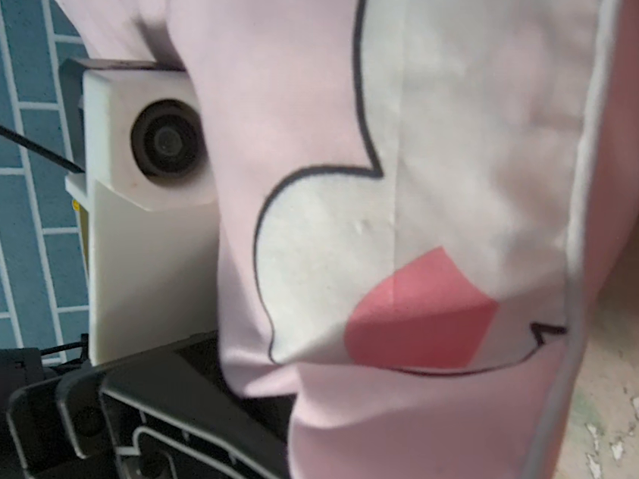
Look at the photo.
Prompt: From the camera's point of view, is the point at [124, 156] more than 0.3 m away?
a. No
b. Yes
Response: a.

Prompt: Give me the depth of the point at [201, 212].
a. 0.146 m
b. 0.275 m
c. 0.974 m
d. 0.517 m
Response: a.

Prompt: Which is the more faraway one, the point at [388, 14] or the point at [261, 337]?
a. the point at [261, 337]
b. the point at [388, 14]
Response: a.

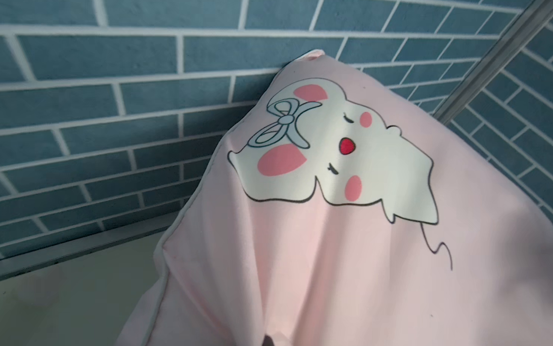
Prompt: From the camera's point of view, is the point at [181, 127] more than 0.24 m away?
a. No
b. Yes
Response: b.

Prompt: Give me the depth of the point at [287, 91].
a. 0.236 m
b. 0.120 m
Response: a.

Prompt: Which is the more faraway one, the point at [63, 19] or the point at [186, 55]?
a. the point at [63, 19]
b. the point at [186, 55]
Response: b.

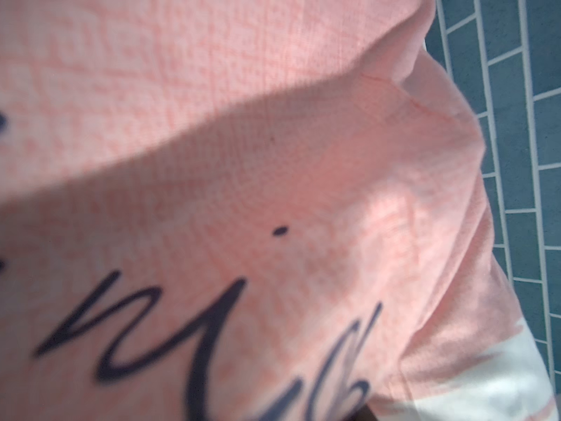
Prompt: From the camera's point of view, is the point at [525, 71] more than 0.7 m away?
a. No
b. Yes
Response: a.

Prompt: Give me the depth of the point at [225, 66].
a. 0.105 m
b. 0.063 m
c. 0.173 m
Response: b.

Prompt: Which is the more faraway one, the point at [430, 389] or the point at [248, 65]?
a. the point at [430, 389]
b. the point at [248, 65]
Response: a.

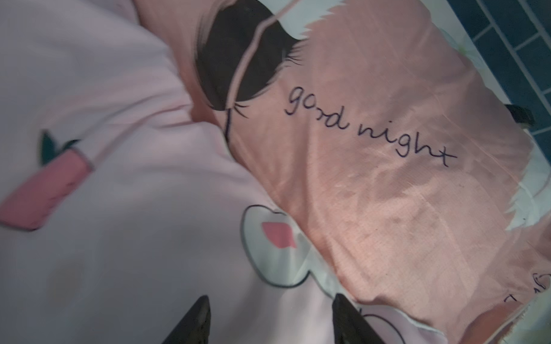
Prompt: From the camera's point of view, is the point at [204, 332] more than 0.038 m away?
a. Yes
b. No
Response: a.

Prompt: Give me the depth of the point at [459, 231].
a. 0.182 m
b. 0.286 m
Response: a.

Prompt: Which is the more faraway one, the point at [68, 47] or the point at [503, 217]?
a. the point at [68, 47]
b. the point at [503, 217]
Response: b.

